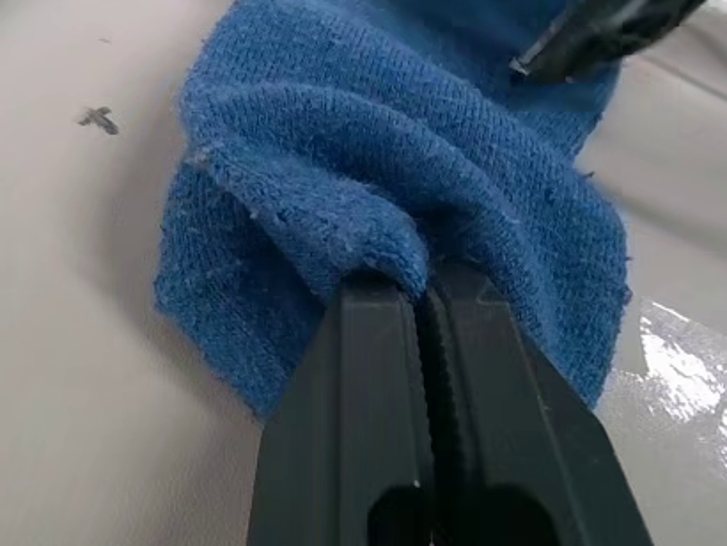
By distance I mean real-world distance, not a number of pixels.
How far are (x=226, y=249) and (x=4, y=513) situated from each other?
0.143ft

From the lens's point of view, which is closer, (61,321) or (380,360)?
(380,360)

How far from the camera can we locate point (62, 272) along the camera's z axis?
0.10m

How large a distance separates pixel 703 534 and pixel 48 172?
11.8 cm

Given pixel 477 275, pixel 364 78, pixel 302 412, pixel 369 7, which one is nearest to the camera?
pixel 302 412

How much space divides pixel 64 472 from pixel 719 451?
0.10 m

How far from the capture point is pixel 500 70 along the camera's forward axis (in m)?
0.17

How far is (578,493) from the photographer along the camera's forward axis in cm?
6.1

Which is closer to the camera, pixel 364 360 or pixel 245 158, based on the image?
pixel 364 360

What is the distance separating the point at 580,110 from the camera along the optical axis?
15.8 cm

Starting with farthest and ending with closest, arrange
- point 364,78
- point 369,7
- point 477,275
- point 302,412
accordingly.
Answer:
point 369,7
point 364,78
point 477,275
point 302,412

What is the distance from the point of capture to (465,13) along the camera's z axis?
0.579ft

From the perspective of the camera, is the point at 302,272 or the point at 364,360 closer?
the point at 364,360

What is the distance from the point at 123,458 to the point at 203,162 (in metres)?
0.04

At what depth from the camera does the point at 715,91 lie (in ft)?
0.71

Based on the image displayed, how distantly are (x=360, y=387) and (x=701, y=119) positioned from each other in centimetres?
17.4

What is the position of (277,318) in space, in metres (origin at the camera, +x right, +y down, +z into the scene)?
(-0.012, 0.006, 0.100)

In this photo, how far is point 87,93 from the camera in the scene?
131 millimetres

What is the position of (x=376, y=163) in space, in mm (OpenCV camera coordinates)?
(2, -16, 105)

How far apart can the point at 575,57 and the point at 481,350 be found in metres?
0.10

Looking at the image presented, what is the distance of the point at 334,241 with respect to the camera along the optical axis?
0.09 metres

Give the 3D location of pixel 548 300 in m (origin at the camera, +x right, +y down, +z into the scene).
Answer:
(0.028, 0.004, 0.108)

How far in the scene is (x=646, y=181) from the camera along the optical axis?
17.1 centimetres
